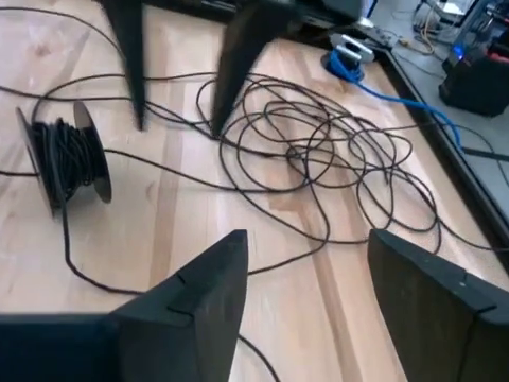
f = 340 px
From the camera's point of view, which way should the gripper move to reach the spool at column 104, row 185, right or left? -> Left
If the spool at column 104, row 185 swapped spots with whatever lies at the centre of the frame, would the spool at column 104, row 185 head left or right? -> Right
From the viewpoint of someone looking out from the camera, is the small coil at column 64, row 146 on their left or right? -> Left
